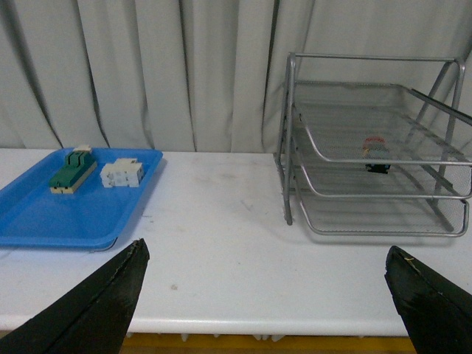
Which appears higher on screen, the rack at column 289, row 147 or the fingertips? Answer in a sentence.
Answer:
The rack at column 289, row 147 is higher in the frame.
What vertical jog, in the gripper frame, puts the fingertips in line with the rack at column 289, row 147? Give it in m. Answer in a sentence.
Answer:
The TCP, moving up or down in gripper coordinates to center on the rack at column 289, row 147, needs to go 0.136 meters down.
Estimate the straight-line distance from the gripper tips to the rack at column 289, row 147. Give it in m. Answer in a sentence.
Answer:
Right now, the rack at column 289, row 147 is 0.426 meters from the gripper tips.
